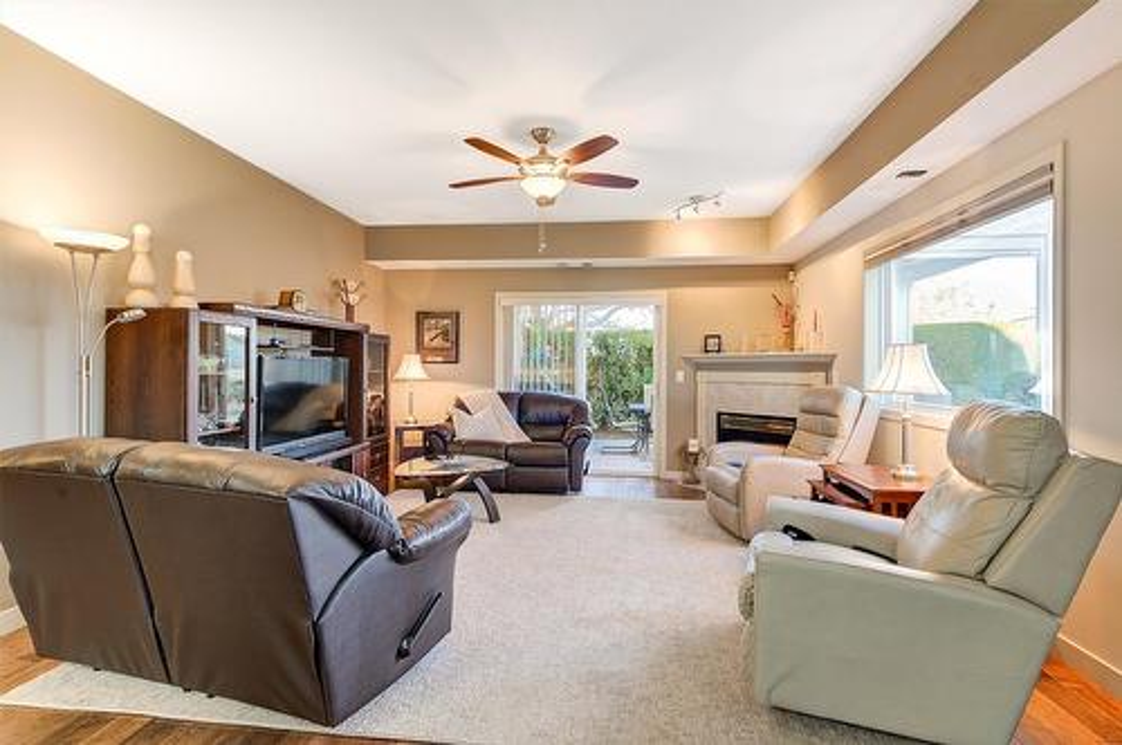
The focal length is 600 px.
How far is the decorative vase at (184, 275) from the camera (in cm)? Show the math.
Endpoints: (186, 250), (183, 307)
Physical span ~ 33.3 cm
Span in pixels = sqrt((186 - 183)**2 + (307 - 250)**2) = 57 px
Depth = focal length * physical span / span in pixels = 600 * 33.3 / 57 = 350.5 cm
